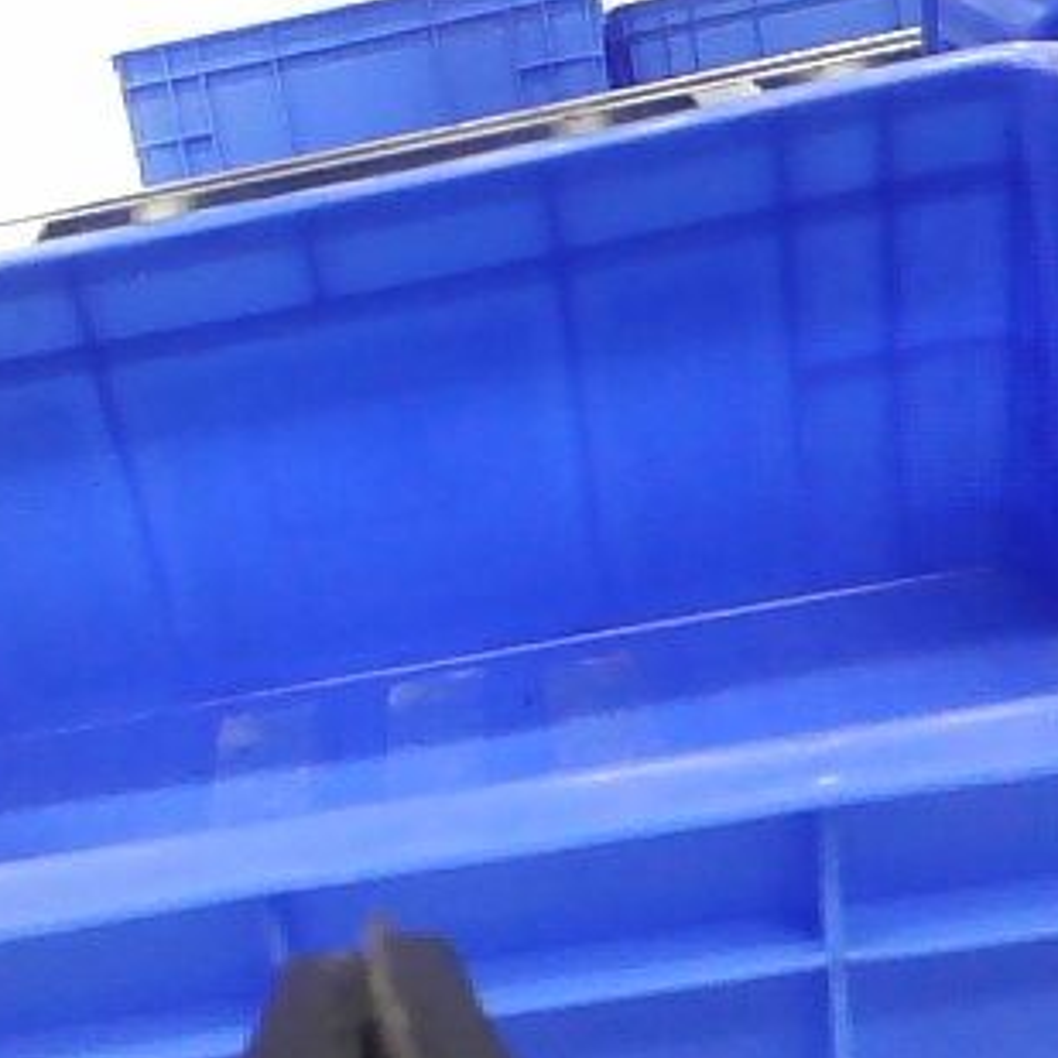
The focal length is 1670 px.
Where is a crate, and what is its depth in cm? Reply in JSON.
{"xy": [450, 53], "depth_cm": 133.5}
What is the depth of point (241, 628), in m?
0.523
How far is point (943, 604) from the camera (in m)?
0.501
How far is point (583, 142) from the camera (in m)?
0.459
